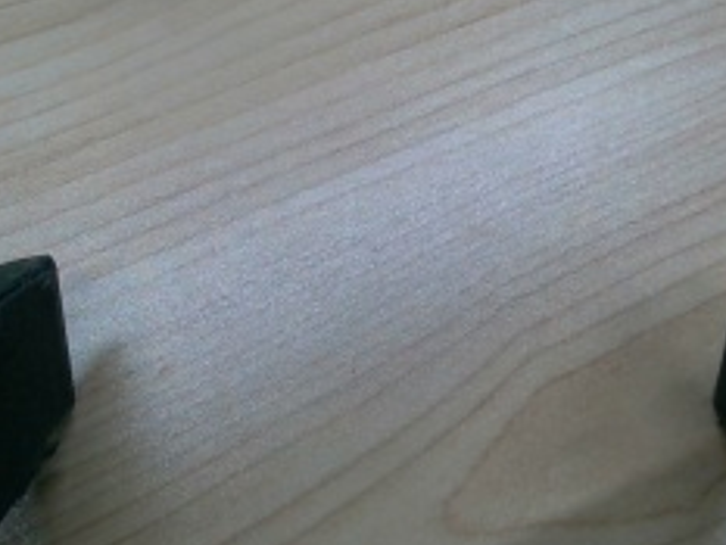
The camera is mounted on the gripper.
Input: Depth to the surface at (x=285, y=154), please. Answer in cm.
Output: 11.4 cm
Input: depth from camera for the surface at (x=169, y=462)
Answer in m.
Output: 0.093 m
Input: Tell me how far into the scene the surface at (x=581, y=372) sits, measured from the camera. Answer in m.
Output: 0.102 m
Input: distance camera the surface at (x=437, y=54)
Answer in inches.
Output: 4.9 in
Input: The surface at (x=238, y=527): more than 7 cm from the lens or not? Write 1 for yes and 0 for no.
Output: 1
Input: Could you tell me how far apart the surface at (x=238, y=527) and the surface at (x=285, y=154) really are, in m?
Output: 0.059 m
